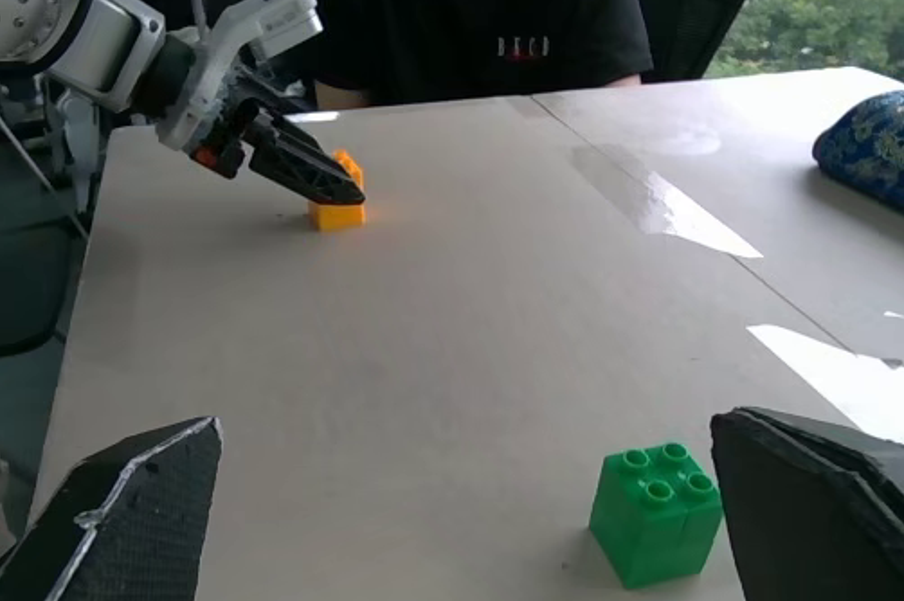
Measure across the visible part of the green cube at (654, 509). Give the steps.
Real size ≈ 4.7 cm
Opposite edges: (638, 448), (672, 579)
Apparent size = √((672 - 638)² + (579 - 448)²) = 135 px
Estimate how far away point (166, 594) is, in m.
0.080
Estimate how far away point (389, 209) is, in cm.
46.7
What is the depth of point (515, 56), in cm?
84.4
